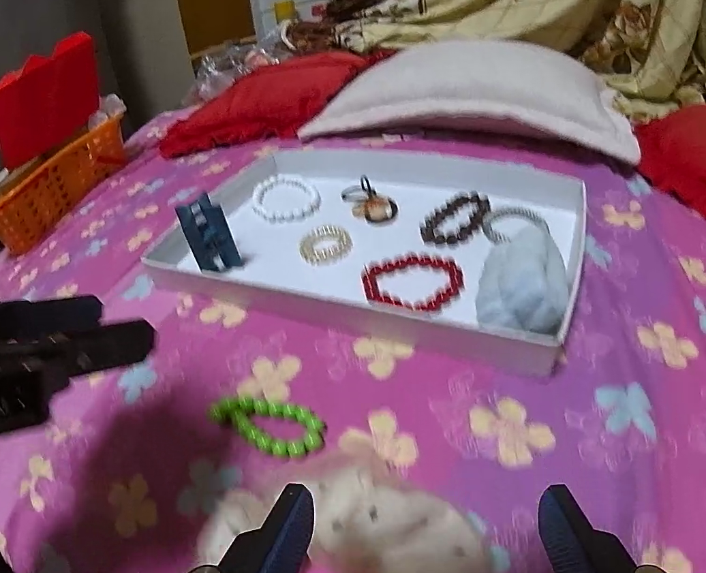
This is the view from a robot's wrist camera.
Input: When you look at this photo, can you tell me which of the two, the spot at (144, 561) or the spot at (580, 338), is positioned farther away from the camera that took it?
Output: The spot at (580, 338) sits farther back.
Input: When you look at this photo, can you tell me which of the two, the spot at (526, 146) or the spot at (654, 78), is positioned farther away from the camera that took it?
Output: The spot at (654, 78) sits farther back.
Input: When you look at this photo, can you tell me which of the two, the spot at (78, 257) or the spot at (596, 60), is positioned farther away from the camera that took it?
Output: The spot at (596, 60) sits farther back.
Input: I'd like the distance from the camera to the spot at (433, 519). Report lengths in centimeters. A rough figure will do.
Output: 14 cm, roughly.
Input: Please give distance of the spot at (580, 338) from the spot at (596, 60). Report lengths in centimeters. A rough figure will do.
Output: 90 cm or so.
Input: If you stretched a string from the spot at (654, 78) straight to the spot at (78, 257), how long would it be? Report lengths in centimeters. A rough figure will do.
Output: Around 116 cm.
